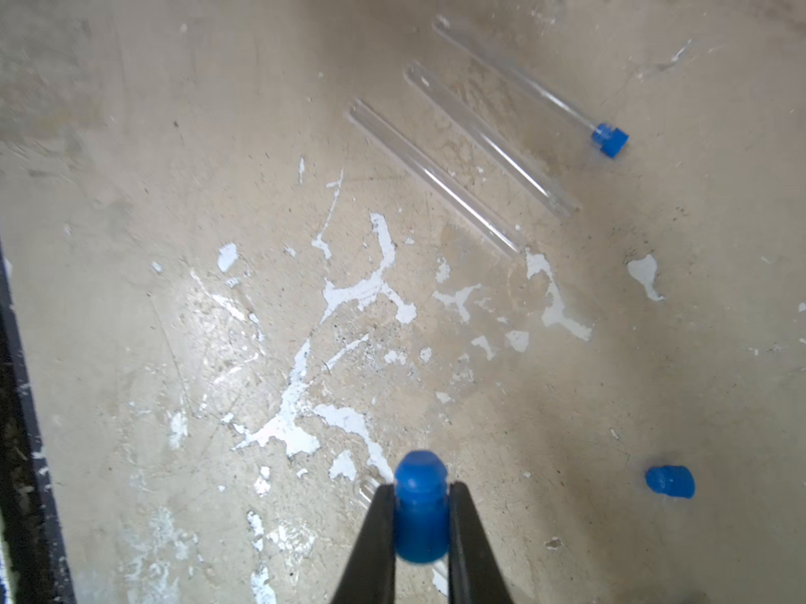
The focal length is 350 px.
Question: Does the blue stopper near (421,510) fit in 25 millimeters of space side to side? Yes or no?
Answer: yes

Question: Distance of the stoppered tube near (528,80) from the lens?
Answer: approx. 254 millimeters

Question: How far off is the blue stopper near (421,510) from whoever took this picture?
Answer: approx. 83 millimeters

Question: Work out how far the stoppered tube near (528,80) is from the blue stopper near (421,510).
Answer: approx. 276 millimeters

